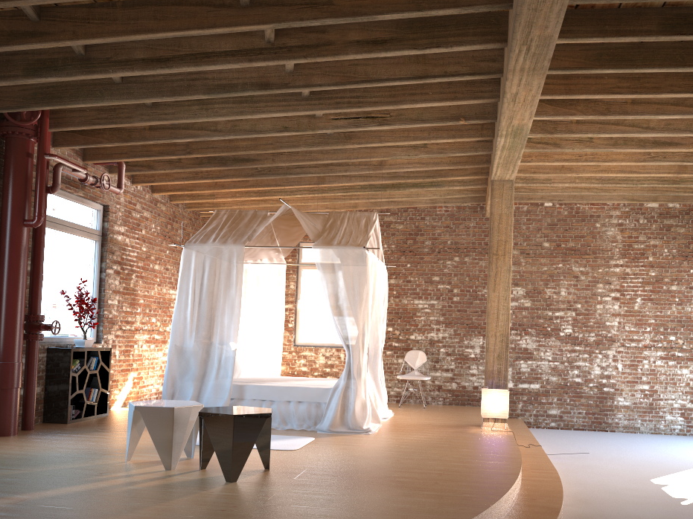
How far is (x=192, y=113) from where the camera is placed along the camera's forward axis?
268 inches

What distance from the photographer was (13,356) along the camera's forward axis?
6.56 m

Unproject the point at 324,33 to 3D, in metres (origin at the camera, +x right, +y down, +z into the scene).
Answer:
(-0.17, -1.78, 5.40)

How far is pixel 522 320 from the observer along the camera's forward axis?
415 inches

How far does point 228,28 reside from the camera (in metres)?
4.91

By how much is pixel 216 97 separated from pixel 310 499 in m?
4.21

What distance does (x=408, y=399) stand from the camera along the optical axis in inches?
422

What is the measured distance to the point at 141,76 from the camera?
248 inches

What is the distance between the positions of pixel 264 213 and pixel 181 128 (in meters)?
1.67

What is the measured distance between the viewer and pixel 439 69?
5.80 meters

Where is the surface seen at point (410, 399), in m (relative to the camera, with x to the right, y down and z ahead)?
(1.07, 2.33, 10.72)

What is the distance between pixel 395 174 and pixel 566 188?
277 cm

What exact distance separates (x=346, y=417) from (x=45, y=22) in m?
4.65

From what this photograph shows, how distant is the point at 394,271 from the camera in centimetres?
1104

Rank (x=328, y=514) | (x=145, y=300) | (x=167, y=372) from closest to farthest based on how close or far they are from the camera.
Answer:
(x=328, y=514), (x=167, y=372), (x=145, y=300)

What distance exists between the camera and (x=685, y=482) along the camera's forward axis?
6.38m

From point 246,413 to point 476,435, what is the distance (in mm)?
3444

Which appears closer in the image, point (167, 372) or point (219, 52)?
point (219, 52)

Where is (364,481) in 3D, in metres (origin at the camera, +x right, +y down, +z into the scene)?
(0.14, 1.66, 4.79)

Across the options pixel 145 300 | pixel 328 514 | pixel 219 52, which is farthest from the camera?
pixel 145 300

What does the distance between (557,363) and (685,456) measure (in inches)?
107

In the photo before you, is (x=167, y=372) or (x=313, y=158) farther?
(x=313, y=158)

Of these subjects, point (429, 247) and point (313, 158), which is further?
point (429, 247)
